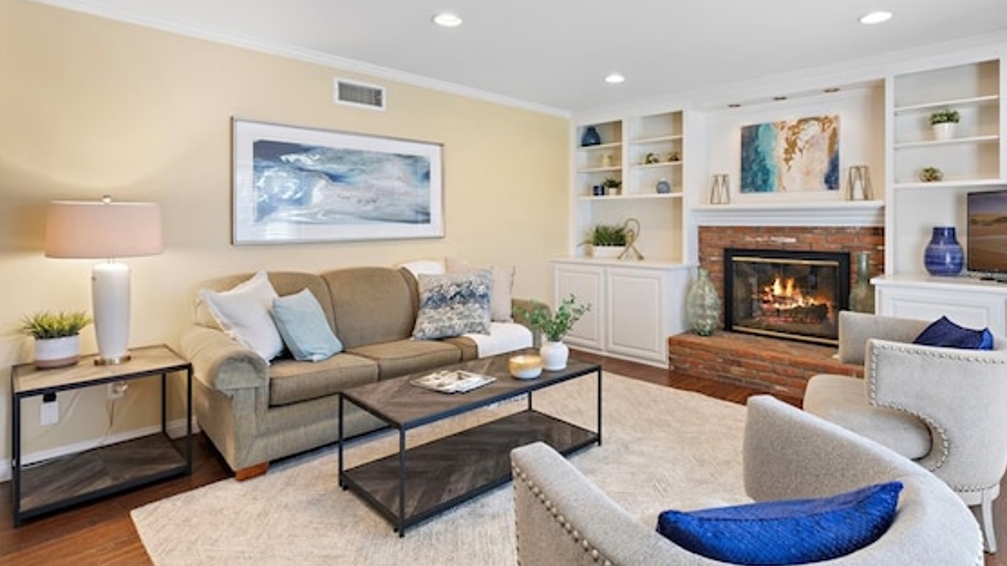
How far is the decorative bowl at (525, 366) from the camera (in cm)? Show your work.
Edge pixels: (508, 366), (543, 366)
Actual span ≈ 18.2 cm
Span in the image = 543 - 508 = 35 px
Focal length ≈ 540 px
Depth = focal length × actual span / span in the image = 540 × 18.2 / 35 = 280.8 cm
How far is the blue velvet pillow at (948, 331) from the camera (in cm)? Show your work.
Edge pixels: (914, 338), (994, 346)
Actual span ≈ 33.1 cm
Span in the image = √((994 - 914)² + (346 - 338)²) = 80 px
Depth = focal length × actual span / span in the image = 540 × 33.1 / 80 = 223.4 cm
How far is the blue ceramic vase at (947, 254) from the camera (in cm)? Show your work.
Edge pixels: (944, 226), (944, 276)
Actual span ≈ 33.7 cm
Span in the image = 276 - 226 = 50 px
Depth = focal length × actual span / span in the image = 540 × 33.7 / 50 = 364.0 cm
